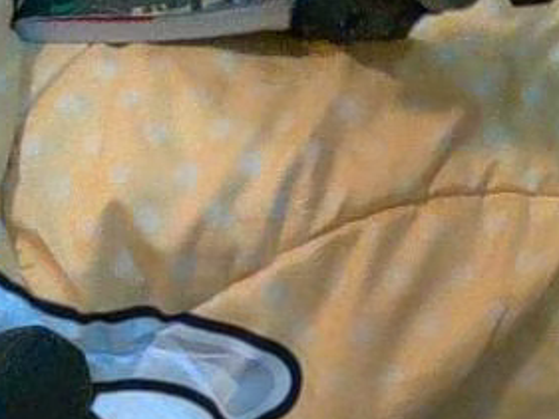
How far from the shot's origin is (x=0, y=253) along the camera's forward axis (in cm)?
35.5

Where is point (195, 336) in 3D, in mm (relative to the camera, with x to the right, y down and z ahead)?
(-38, 59, 368)

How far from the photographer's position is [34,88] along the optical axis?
392 mm

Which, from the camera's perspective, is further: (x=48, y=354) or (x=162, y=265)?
(x=162, y=265)

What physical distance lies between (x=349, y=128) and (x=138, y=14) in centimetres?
12.3

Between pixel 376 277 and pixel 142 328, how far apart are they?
0.111 metres

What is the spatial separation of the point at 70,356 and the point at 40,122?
0.302 meters

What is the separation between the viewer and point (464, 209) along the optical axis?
1.203ft

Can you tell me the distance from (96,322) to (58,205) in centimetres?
5.5

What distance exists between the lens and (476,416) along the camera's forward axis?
378mm

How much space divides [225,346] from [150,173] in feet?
0.280

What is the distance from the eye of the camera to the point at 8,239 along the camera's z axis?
0.360m

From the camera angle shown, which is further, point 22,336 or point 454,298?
point 454,298

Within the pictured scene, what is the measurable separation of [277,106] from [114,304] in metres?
0.119

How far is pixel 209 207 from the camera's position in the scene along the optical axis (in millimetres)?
360

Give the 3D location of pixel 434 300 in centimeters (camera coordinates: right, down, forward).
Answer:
(7.0, 4.1, 35.9)

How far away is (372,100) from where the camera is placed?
1.252 ft

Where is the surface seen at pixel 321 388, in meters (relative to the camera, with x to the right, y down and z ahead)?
(0.019, 0.082, 0.361)

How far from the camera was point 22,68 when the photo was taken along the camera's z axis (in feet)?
1.293

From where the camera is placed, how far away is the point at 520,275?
35.7cm

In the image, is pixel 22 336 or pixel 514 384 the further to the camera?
pixel 514 384
